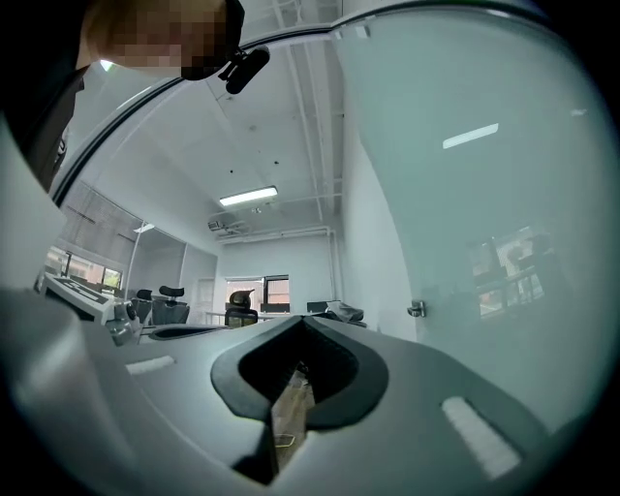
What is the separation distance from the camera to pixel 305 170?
9.921ft

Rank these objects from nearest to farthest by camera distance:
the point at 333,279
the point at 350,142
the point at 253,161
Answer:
the point at 350,142 < the point at 253,161 < the point at 333,279

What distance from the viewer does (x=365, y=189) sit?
1.504m

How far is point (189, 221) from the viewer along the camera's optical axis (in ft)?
10.527

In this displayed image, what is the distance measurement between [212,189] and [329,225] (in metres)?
3.409

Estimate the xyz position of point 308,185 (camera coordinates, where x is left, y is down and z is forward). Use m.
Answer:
(0.014, -1.481, 3.483)

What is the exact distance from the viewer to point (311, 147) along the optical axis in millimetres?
2391

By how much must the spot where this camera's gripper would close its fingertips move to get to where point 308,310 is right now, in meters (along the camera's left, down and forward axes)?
(0.006, 1.520, 3.242)

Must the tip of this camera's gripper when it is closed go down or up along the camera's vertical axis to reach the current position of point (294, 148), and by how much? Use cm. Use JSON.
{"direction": "up", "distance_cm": 189.8}

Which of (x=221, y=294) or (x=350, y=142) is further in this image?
(x=221, y=294)

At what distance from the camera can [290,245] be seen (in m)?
4.231

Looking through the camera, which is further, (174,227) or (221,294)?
(221,294)

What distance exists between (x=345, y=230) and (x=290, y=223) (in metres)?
1.734

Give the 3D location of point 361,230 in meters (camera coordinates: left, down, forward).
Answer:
(-0.707, -0.202, 1.894)

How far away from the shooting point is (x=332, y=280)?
3.660m

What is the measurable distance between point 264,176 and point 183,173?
81.49 inches

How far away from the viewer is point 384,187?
0.860 meters

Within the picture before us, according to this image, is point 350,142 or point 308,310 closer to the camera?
point 350,142

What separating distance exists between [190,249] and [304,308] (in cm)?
334.5

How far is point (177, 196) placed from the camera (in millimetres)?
2799

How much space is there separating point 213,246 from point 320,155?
154.66 inches

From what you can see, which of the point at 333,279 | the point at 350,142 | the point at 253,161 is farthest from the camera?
the point at 333,279

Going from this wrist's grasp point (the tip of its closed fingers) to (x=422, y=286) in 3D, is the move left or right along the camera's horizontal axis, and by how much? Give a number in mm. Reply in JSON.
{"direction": "right", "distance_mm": 518}

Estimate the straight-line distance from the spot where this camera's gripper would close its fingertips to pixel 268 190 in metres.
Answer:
2.683

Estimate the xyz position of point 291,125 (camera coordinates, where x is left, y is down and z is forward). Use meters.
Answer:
(0.300, -2.000, 2.039)

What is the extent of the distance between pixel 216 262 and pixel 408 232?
4.888 meters

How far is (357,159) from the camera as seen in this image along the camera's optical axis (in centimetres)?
162.0
